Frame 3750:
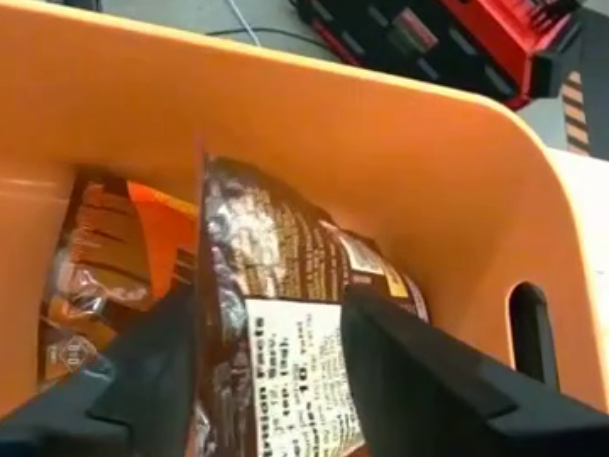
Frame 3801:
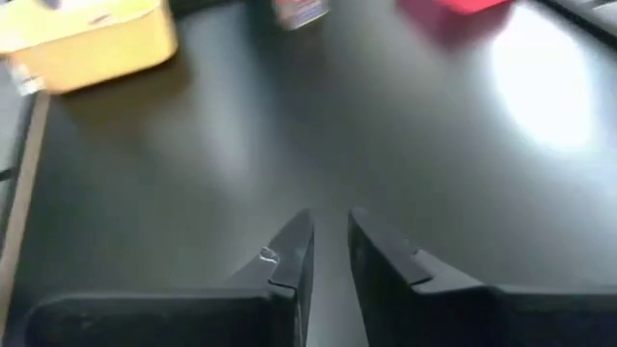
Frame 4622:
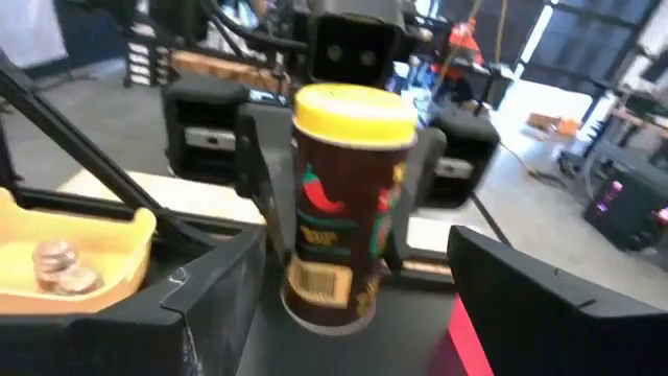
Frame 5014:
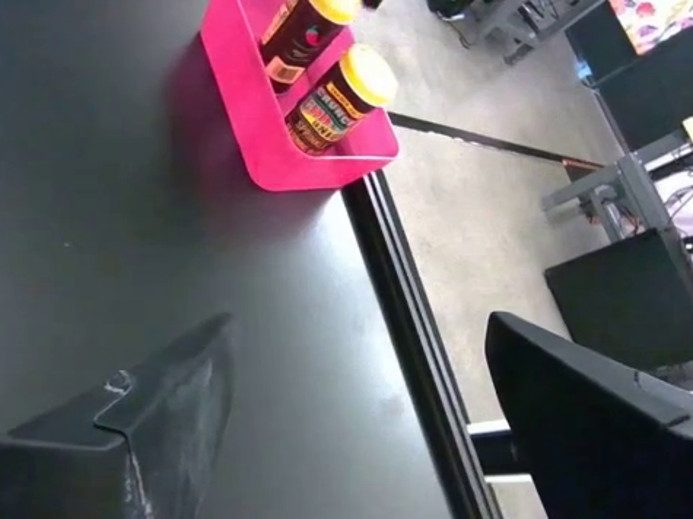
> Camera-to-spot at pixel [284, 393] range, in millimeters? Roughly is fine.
It's 333mm away.
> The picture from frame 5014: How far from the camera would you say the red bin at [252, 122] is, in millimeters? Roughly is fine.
It's about 368mm away.
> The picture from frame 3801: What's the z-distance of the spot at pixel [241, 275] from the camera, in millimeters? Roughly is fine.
Roughly 63mm.
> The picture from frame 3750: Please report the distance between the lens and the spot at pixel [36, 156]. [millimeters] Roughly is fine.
Approximately 166mm.
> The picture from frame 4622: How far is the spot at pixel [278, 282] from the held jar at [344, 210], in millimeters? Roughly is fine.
About 370mm.
